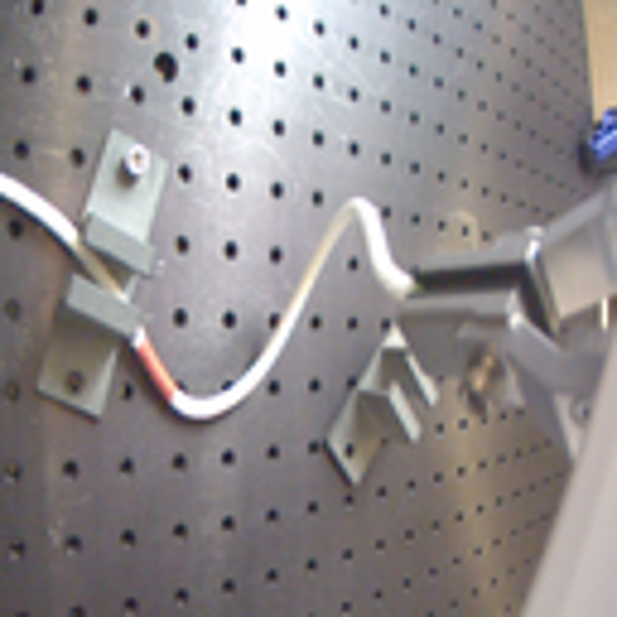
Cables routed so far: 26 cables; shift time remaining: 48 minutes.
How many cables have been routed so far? So far, 26 cables have been routed.
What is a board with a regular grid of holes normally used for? It is normally used for mounting parts and fixtures in chosen positions.
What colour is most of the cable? Most of the cable is white.
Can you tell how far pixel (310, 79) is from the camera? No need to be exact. Estimated at 267 mm.
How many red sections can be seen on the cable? One red section.
